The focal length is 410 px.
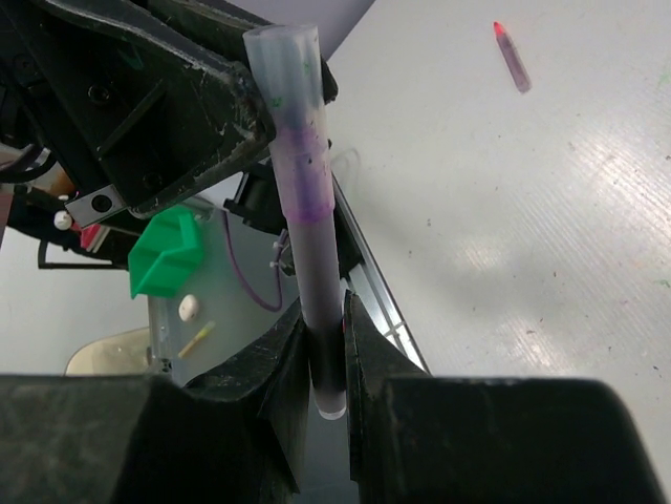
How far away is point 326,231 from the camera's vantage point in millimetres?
102

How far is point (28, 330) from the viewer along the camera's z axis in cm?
178.9

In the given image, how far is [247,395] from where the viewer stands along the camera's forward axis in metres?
0.059

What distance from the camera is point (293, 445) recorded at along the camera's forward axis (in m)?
0.090

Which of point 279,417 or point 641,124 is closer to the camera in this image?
point 279,417

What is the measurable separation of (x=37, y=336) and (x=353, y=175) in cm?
190.6

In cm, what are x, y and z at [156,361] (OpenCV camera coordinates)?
(-38.7, 23.1, 84.8)

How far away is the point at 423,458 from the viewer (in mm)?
31

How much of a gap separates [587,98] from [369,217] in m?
0.273

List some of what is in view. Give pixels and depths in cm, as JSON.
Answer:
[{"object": "dark grey pen", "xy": [327, 362], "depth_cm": 12.3}, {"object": "pinkish-red cap", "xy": [499, 29], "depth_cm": 47.1}]

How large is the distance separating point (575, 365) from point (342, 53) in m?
0.578

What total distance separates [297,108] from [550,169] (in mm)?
378

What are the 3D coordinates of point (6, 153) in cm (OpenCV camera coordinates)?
(-16.0, -4.6, 19.4)

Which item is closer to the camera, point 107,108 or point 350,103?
point 107,108

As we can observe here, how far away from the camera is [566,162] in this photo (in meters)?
0.385

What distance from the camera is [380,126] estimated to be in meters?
0.574

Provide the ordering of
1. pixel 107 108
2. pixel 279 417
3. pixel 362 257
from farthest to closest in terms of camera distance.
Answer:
pixel 362 257
pixel 107 108
pixel 279 417

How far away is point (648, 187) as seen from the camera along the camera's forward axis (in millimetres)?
334
